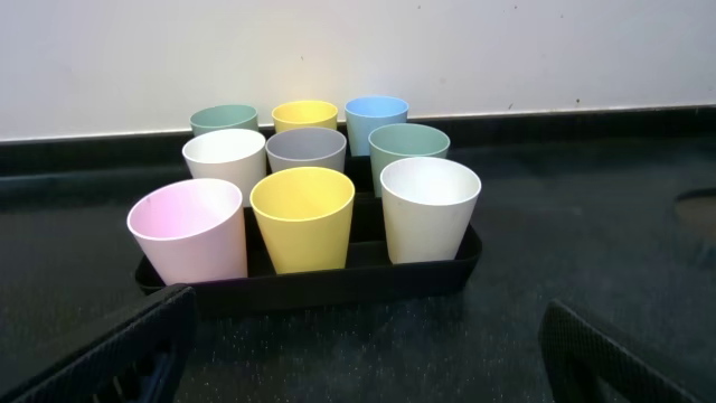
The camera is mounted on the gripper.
Q1. Fingertips to the tray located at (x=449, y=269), what's the distance (centimeters)? No need to be exact.
A1. I estimate 19 cm.

Q2. Fingertips to the white cup, what's the distance (centimeters)? No need to be exact.
A2. I estimate 16 cm.

